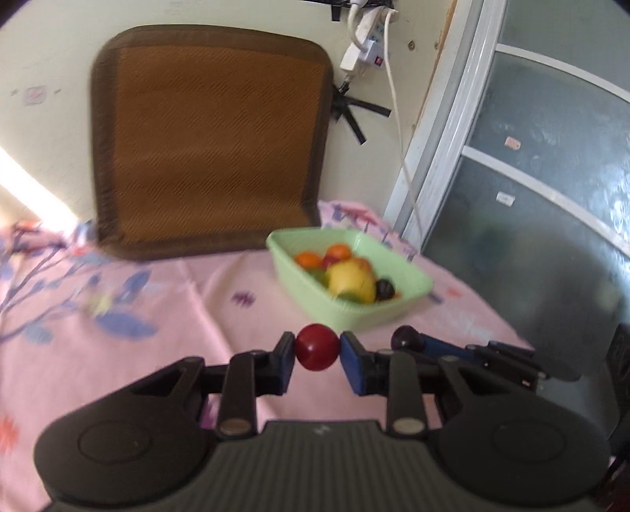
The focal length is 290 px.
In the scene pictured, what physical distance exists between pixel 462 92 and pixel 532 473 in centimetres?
73.2

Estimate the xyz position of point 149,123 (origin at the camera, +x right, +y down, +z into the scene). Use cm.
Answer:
(-23.6, -20.1, 31.3)

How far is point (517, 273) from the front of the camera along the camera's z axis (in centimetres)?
51.6

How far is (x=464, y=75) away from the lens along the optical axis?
0.52 m

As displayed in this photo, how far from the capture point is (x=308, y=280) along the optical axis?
293 millimetres

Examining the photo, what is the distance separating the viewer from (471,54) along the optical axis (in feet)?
1.59

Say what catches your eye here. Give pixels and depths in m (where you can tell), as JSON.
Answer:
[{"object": "pink flowered cloth", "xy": [158, 315], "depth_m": 0.257}, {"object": "pale green basin", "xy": [414, 288]}, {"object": "small round red fruit", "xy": [317, 347], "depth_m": 0.142}, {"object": "white cable", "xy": [397, 118]}, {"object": "brown square cushion", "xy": [209, 142], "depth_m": 0.379}, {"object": "frosted glass door", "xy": [543, 177]}]

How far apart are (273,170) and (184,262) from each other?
0.708 ft

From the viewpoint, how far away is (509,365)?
0.595ft

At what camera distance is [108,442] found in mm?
43

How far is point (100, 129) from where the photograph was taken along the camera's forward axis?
274 millimetres

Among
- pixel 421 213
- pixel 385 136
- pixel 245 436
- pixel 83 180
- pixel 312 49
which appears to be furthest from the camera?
pixel 421 213

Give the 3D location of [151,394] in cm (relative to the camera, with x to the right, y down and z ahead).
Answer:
(-5.2, 3.8, 7.2)

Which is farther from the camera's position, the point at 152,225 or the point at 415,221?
the point at 415,221

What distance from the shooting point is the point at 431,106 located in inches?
23.00

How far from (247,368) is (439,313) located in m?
0.37

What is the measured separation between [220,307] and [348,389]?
0.509 ft

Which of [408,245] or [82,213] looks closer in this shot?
[82,213]
